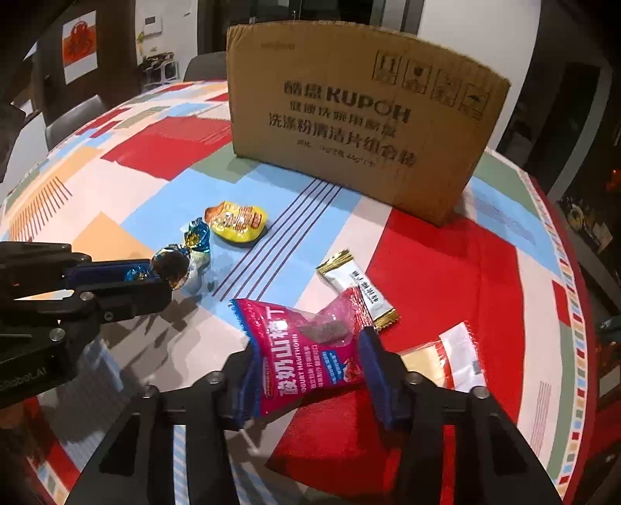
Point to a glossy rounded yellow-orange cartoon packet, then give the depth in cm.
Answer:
(237,222), 15.9 cm

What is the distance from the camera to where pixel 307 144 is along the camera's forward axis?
194 mm

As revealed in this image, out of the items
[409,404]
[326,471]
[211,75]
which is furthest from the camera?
[211,75]

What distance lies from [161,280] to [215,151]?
21.1 centimetres

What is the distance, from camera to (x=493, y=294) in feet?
0.53

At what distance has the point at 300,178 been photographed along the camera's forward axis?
0.22 meters

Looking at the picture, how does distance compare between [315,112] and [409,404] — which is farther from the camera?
[315,112]

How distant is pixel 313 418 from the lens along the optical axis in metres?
0.11

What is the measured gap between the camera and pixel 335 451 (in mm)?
96

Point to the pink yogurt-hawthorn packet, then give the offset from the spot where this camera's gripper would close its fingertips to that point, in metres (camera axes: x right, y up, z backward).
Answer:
(307, 354), offset (-0.004, -0.004, 0.023)

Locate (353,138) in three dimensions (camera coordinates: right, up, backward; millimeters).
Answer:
(32, 104, -172)

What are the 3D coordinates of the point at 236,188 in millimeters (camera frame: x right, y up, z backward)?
(-72, 73, -206)

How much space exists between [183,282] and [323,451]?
117 millimetres

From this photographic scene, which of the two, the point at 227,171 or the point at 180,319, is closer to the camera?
the point at 180,319

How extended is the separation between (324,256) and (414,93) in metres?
0.14

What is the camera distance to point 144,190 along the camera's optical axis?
200 millimetres

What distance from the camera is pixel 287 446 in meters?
0.10

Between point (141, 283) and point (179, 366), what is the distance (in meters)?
0.05

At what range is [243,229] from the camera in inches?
6.28
